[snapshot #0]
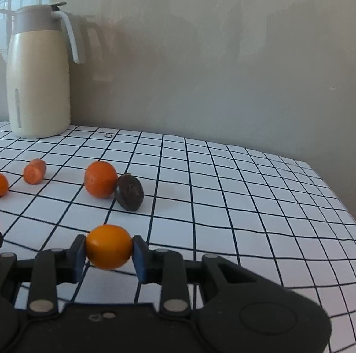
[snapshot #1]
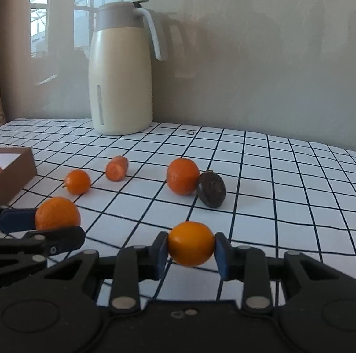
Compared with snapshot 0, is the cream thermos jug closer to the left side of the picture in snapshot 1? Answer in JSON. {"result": "no"}
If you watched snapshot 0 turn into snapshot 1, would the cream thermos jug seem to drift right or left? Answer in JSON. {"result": "right"}
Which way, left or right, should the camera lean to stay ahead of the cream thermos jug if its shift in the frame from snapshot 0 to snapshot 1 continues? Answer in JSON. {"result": "right"}
